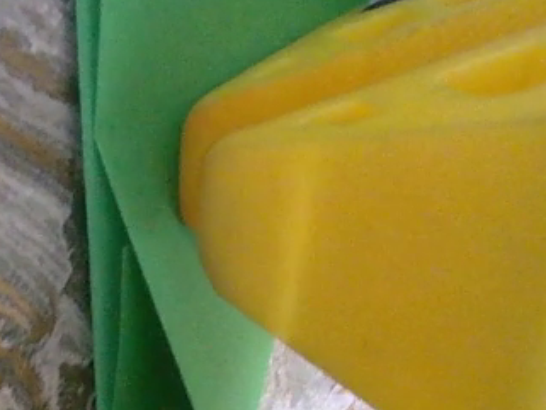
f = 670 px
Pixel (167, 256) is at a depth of 0.08 m.
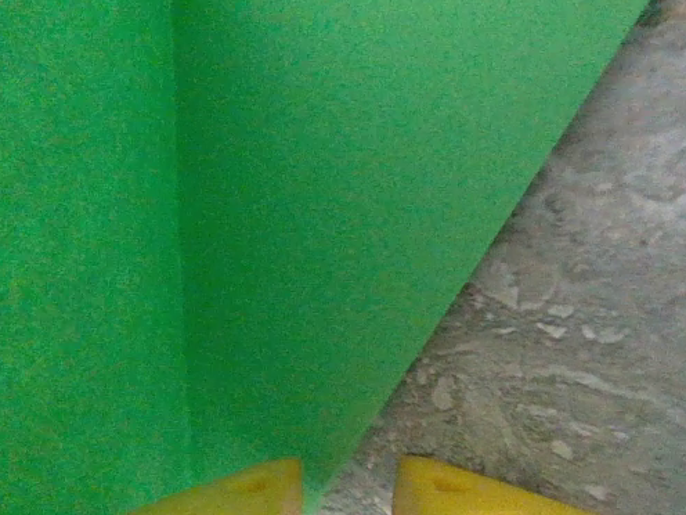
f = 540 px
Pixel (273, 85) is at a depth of 0.07 m.
